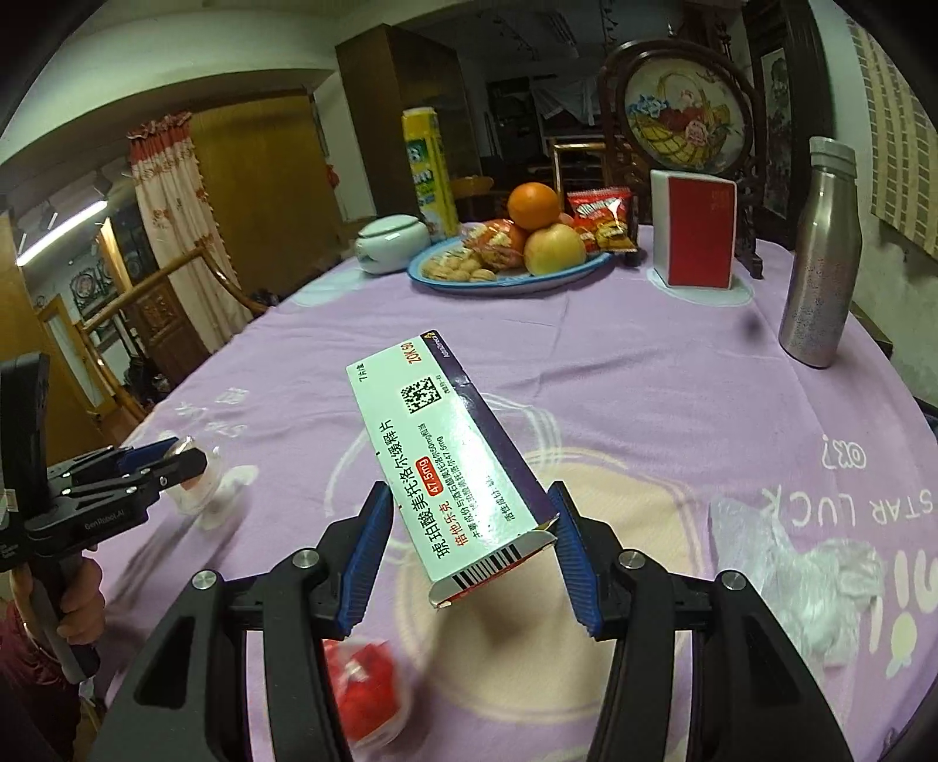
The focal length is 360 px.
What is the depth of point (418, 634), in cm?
14.7
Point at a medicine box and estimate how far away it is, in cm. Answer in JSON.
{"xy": [446, 469], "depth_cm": 11.3}
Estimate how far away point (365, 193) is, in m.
2.182
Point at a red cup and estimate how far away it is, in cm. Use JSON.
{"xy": [364, 692], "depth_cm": 10.3}
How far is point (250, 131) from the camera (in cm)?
139.8
